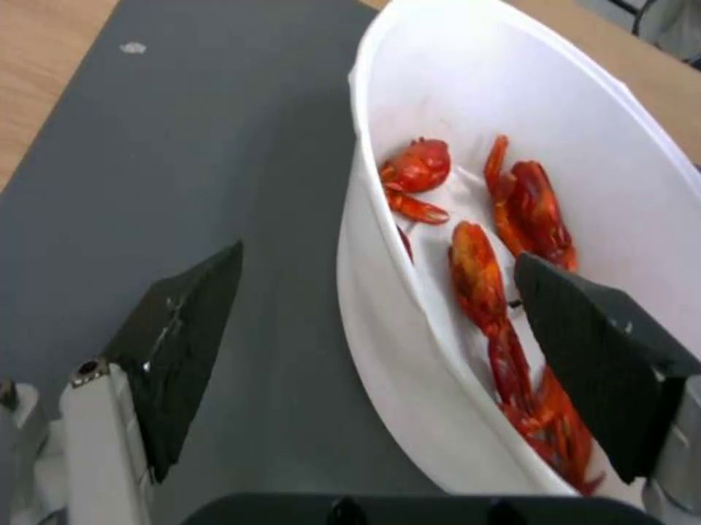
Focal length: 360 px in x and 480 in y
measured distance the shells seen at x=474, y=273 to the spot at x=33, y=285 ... 23.2 cm
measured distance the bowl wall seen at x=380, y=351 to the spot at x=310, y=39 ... 24.1 cm
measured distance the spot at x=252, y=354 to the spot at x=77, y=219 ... 11.0 cm
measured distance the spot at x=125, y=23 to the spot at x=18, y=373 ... 19.7 cm
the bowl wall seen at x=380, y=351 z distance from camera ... 16.8 cm
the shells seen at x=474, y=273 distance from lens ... 21.0 cm
